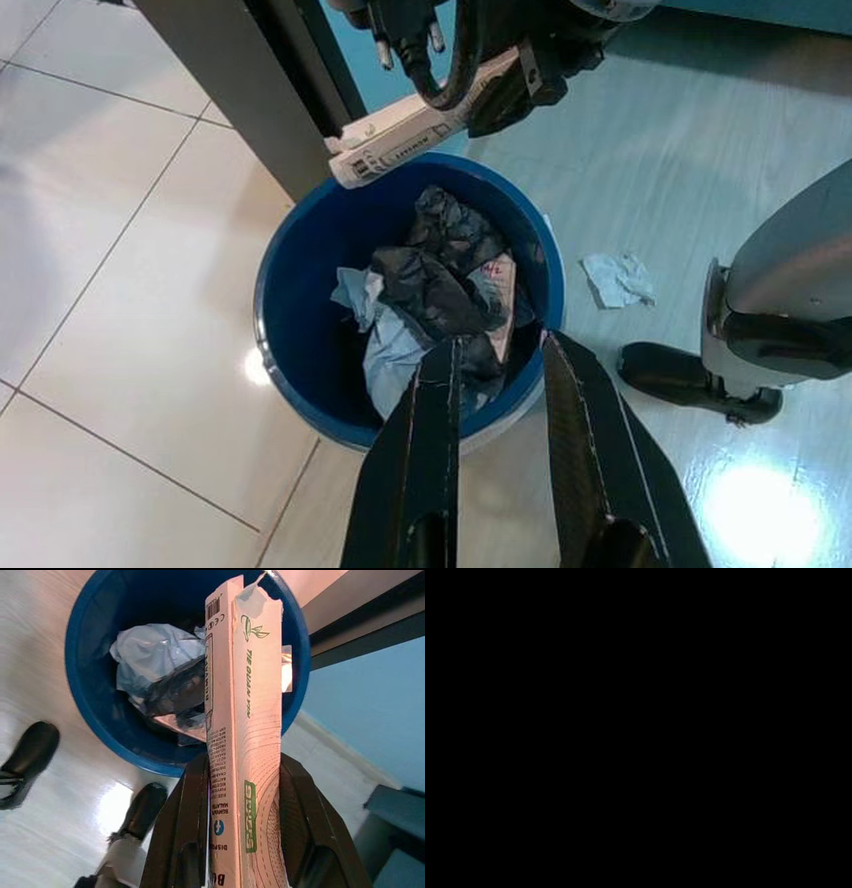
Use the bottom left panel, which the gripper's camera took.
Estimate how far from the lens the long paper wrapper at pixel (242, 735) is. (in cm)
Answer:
8.6 centimetres
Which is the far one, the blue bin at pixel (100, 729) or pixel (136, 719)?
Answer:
Pixel (136, 719)
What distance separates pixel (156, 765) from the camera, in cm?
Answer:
31.6 centimetres
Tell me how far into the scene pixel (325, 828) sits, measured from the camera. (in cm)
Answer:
6.9 centimetres
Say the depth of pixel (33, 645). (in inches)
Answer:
20.5 inches
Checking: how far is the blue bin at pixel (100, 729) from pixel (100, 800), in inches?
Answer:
12.9 inches
